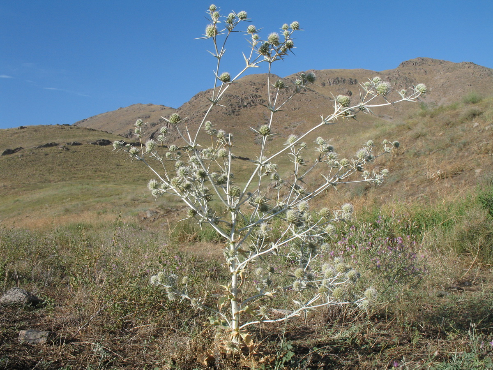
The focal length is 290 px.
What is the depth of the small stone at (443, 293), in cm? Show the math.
Endpoints: (436, 295), (449, 293)
True span ≈ 16.5 cm
Apparent span = √((449 − 436)² + (295 − 293)²) = 13 px
Depth = focal length × true span / apparent span = 290 × 16.5 / 13 = 368.1 cm
